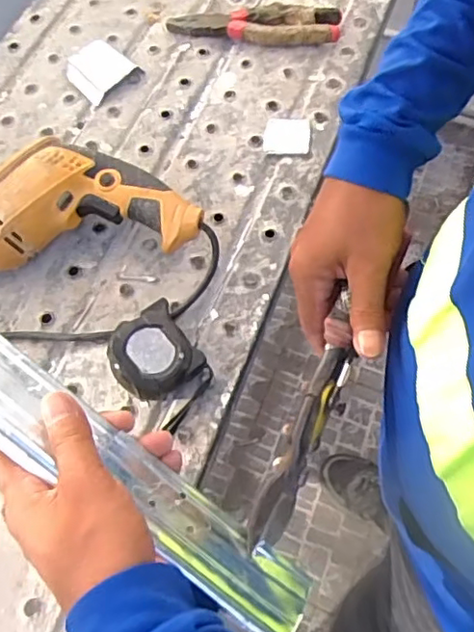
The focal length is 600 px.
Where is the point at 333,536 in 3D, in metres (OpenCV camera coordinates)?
(0.202, 0.450, 1.283)

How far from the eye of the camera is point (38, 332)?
1.739 feet

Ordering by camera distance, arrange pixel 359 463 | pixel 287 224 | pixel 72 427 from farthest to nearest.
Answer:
pixel 359 463, pixel 287 224, pixel 72 427

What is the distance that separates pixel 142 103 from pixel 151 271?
0.211 m

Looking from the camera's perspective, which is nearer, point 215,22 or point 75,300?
point 75,300

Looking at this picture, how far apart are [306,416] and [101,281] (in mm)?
948

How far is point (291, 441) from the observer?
4.530ft

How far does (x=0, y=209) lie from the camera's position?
51.3cm

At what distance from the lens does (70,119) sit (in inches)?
25.06

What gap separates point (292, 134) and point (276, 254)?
0.473 ft

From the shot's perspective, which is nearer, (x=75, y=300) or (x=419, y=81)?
(x=419, y=81)

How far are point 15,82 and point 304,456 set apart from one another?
98.8 cm

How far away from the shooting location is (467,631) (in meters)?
0.474

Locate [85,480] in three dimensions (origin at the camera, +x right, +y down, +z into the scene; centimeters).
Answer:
(-7.6, 8.1, 31.3)

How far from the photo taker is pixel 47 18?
69.7 centimetres

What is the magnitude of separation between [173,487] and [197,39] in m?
0.519

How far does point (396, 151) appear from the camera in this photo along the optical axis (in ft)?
1.142

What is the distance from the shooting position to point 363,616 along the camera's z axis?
2.261ft

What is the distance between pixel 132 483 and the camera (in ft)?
1.159

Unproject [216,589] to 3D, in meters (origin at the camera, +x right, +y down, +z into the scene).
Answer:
(-0.011, 0.145, 0.338)

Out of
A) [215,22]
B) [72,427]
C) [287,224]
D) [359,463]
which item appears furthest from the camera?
[359,463]

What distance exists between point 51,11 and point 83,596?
66.7 centimetres

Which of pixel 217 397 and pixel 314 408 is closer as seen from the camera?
pixel 217 397
